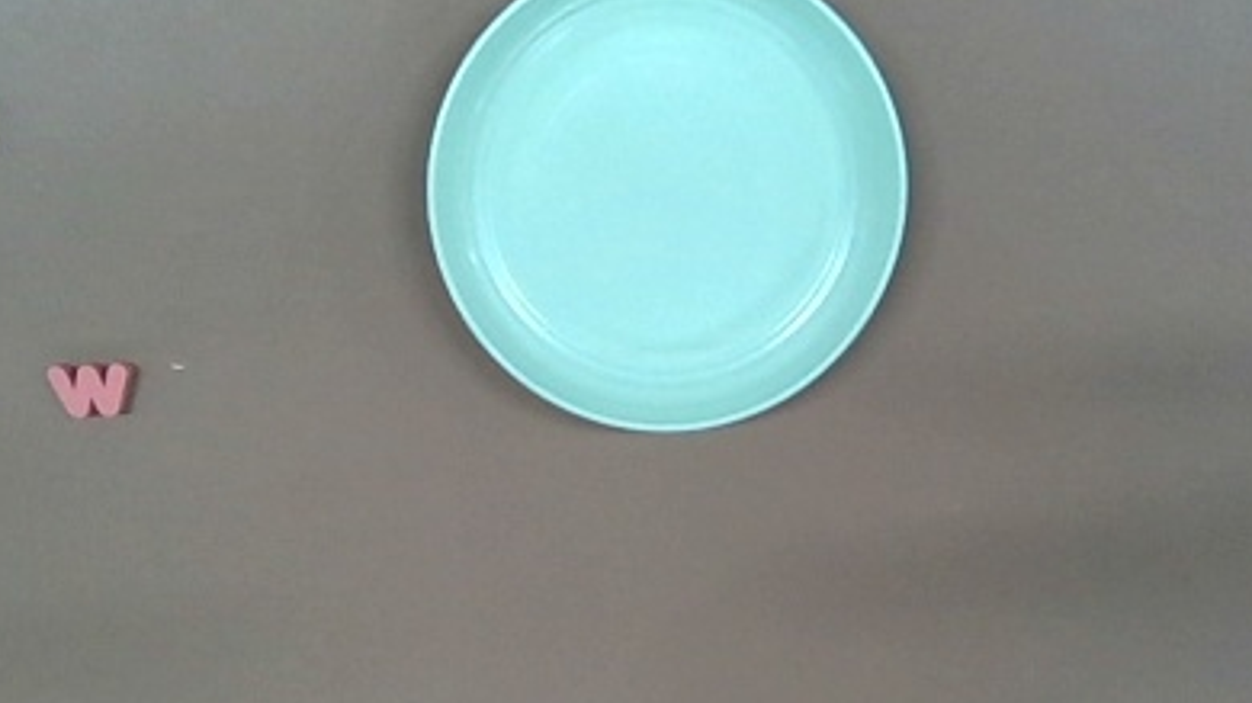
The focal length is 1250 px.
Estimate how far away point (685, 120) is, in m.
0.53
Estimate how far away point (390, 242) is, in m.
0.55
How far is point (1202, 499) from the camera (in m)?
0.58
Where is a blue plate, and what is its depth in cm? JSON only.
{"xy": [669, 162], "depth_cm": 53.2}
